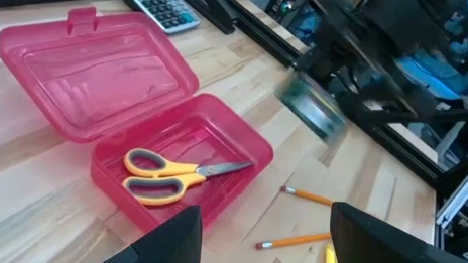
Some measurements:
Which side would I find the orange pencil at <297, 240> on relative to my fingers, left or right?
right
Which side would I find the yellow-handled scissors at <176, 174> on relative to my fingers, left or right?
left
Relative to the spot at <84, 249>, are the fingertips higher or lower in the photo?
higher
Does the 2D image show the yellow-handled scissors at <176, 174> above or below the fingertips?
above
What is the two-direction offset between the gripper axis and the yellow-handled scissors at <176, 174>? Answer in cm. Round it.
left by 8 cm, then down by 9 cm
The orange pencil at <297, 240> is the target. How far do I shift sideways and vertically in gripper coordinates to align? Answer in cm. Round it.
right by 7 cm, then down by 18 cm
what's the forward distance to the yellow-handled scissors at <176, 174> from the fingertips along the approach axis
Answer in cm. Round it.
about 26 cm
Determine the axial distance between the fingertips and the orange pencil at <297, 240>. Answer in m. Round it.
about 0.27 m
